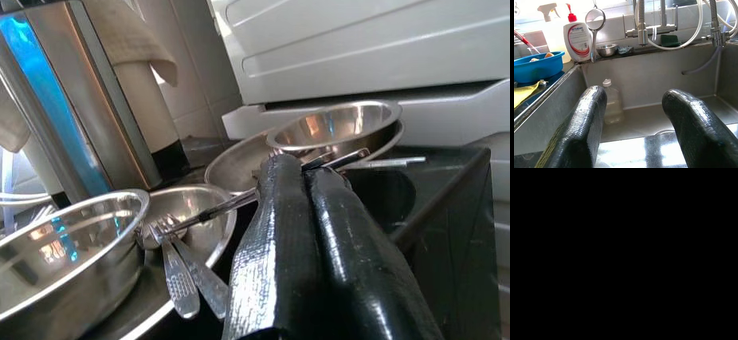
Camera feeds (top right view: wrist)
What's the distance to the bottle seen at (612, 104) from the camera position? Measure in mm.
532 mm
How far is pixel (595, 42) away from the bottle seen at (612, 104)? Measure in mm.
236 mm
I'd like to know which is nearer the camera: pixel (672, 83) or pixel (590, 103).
pixel (590, 103)
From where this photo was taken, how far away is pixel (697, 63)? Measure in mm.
549 mm
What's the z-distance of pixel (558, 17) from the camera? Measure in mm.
519 mm
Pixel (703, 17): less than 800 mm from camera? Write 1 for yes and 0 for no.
1
